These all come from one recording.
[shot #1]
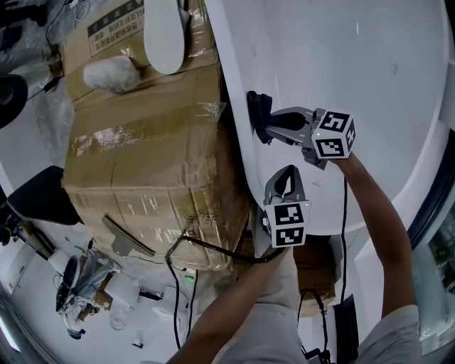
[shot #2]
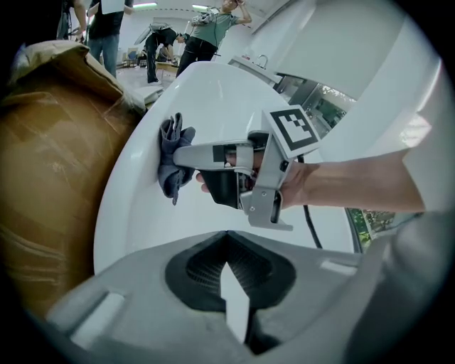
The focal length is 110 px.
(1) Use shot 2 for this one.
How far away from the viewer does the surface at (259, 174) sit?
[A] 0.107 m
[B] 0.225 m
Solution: [A] 0.107 m
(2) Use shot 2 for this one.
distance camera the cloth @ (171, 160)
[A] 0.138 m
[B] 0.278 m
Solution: [A] 0.138 m
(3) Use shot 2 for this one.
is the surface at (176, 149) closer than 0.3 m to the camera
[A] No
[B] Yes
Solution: [B] Yes
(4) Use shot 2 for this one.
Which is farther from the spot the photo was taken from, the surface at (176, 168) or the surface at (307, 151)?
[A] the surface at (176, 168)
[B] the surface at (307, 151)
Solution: [A] the surface at (176, 168)
